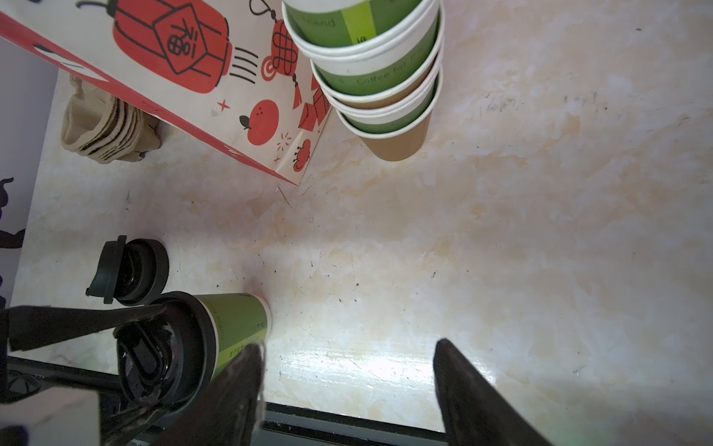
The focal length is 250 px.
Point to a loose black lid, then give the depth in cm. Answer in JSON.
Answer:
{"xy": [132, 270], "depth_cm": 34.6}

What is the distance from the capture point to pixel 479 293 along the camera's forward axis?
23.8 centimetres

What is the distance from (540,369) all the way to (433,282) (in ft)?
0.350

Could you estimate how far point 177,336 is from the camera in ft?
0.624

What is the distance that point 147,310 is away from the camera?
19.2 cm

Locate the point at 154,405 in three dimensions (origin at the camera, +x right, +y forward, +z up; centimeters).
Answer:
(-14.1, 18.4, -13.4)

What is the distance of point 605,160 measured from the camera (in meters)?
0.224

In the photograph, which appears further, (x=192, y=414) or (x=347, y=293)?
(x=347, y=293)

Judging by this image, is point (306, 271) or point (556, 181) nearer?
point (556, 181)

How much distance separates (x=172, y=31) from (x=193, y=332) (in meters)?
0.192

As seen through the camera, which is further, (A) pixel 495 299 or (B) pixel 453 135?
(B) pixel 453 135

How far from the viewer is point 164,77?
139mm

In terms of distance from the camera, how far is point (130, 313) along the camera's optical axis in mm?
181

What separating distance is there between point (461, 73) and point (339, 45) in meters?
0.211

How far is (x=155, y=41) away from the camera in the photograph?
0.416 feet

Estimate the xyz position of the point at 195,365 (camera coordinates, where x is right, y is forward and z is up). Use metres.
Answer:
(-0.117, 0.193, -0.111)

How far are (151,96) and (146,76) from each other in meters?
0.011

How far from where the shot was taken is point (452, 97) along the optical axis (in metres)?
0.277
